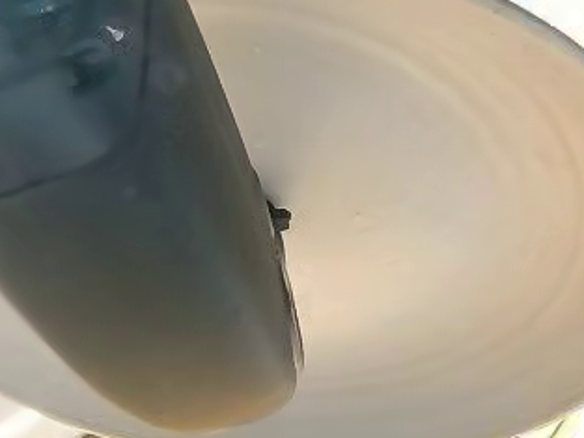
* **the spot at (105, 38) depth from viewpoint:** 5.0 centimetres
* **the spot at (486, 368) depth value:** 17.7 centimetres
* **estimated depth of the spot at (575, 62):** 8.2 centimetres
